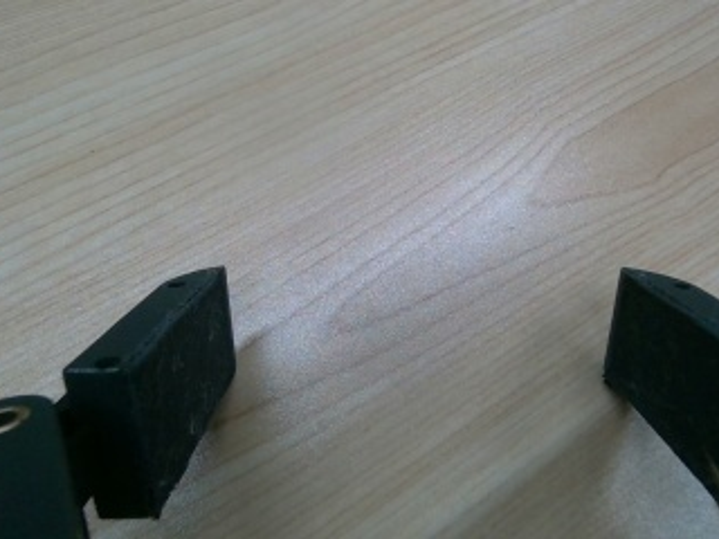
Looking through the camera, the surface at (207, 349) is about 3 in away.
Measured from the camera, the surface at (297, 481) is 4 in away.
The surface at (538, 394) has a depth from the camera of 4 in.
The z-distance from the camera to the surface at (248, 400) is 4 in.
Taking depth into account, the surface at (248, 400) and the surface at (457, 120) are 4 in apart.
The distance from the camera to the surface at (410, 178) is 5 in.
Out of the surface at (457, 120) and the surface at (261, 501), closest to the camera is the surface at (261, 501).
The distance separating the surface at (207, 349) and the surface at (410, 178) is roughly 3 in.
